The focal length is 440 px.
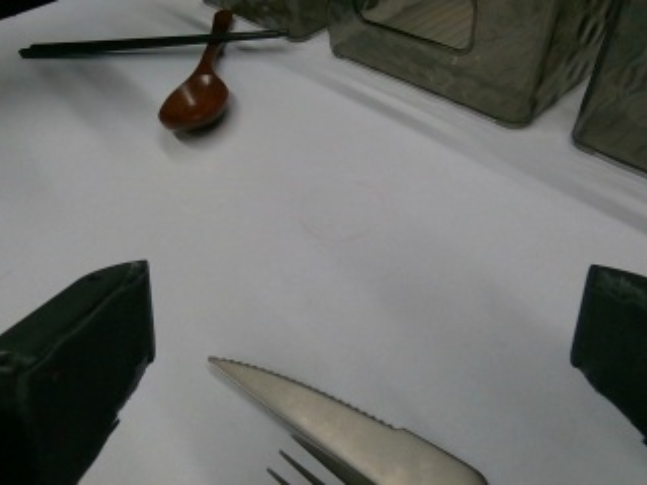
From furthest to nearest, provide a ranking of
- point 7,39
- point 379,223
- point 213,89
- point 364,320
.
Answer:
point 7,39 → point 213,89 → point 379,223 → point 364,320

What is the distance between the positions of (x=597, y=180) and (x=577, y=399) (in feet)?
0.34

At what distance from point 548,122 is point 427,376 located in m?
0.15

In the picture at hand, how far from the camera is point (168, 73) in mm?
318

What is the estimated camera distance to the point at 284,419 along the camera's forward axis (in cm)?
14.5

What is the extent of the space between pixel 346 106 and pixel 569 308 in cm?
16.2

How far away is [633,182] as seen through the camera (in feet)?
0.63

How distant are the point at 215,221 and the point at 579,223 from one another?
0.16 m

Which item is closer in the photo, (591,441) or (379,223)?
(591,441)

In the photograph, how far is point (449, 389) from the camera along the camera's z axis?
145mm

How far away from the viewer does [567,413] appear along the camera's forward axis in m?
0.14

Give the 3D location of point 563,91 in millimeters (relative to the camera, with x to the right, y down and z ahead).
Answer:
(126, -79, 232)

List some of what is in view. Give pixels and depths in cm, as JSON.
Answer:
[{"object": "knife", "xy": [344, 425], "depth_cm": 14.1}]

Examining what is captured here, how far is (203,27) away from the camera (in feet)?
1.19

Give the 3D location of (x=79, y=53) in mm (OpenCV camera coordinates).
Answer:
(-203, -158, 361)

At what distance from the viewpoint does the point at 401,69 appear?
260 millimetres

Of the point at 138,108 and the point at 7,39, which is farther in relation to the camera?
the point at 7,39

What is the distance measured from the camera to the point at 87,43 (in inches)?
13.93
